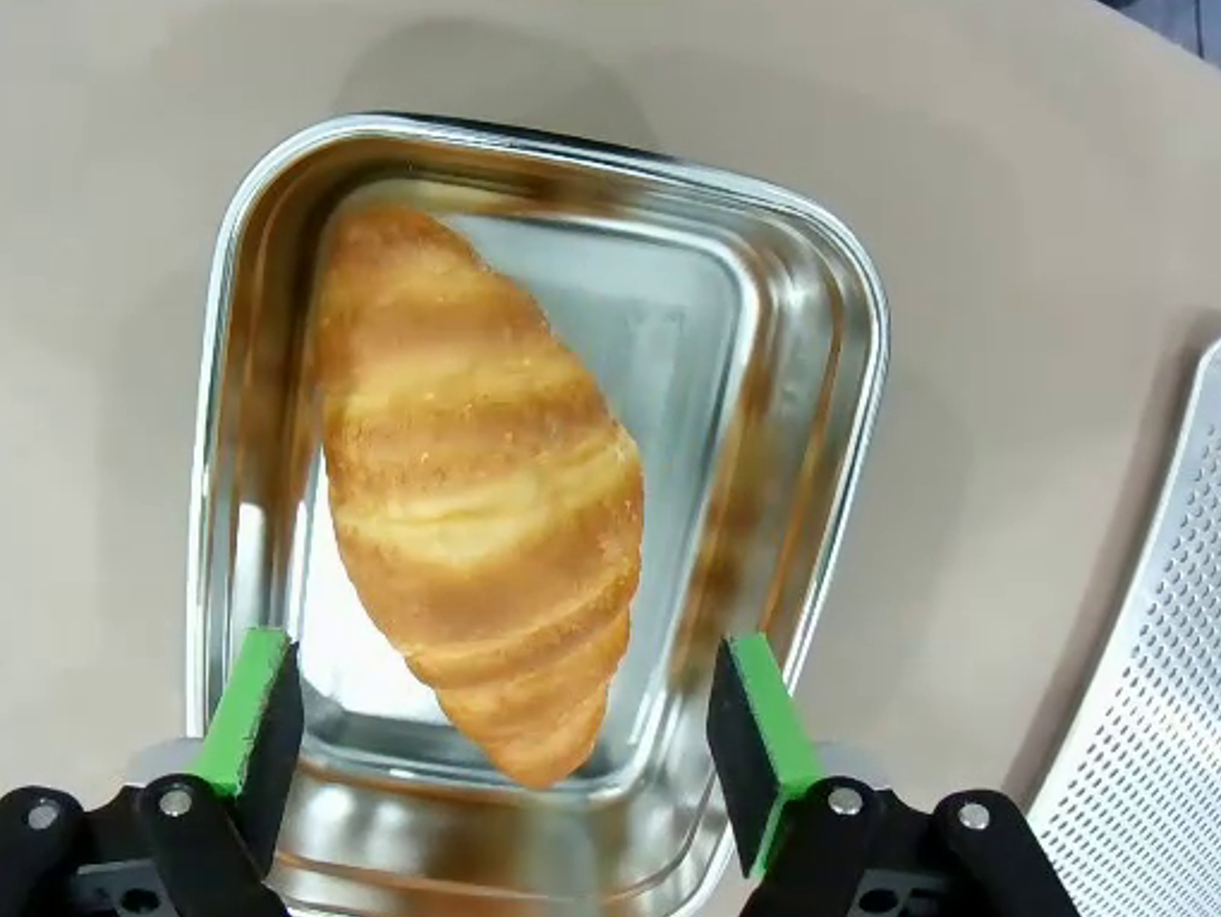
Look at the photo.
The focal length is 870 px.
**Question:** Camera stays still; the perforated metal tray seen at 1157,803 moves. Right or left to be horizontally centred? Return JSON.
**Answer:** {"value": "left"}

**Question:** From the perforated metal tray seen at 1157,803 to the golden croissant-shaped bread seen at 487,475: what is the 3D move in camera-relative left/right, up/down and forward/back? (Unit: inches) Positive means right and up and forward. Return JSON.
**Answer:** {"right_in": -10.7, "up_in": 6.0, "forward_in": -3.5}

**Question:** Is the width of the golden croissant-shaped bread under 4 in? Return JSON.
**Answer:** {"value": true}

